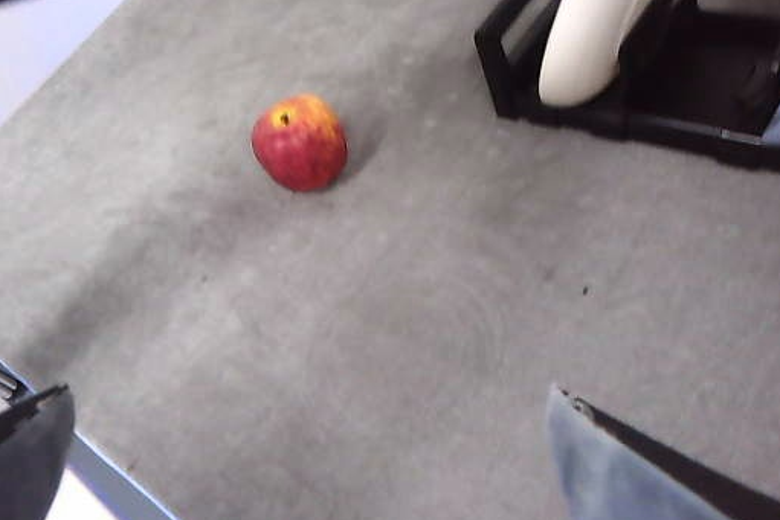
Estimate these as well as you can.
how far do I still have to push forward to be even with the apple at (299, 136)
0.416 m.

Sideways move to line up with the apple at (299, 136), please.
Left: 0.019 m.

